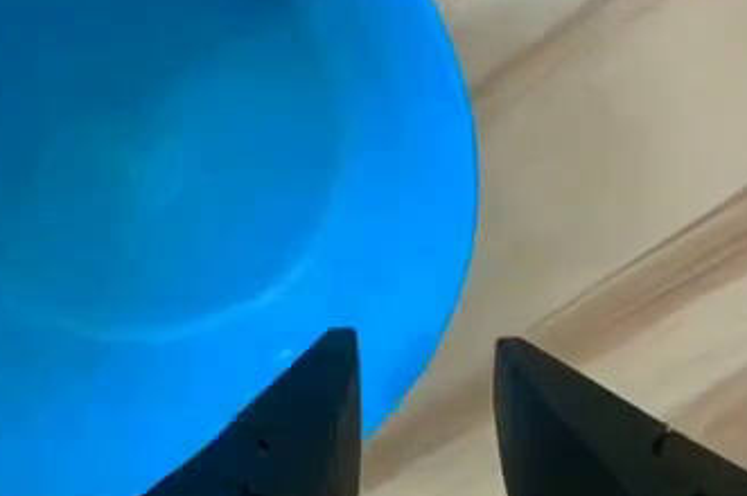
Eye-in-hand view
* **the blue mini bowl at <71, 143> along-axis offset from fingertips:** 0.040 metres.
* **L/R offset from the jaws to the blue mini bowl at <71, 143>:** 0.067 metres left.
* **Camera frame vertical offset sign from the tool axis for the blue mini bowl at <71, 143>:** Up.
